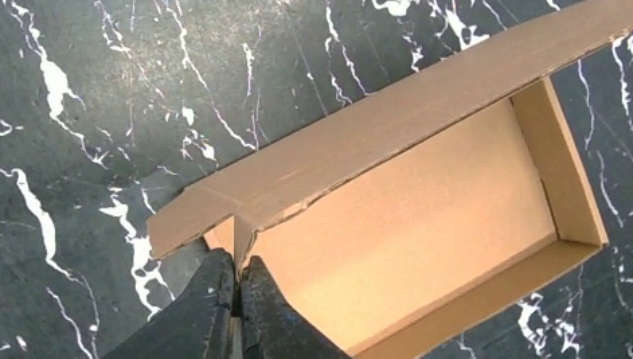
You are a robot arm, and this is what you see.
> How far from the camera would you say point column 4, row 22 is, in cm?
26.7 cm.
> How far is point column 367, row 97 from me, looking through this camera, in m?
0.329 m.
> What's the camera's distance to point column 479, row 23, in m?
0.350 m.
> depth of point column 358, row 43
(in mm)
327 mm.
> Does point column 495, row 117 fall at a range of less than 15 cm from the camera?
No.
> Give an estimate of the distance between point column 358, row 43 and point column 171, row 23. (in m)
0.103 m.
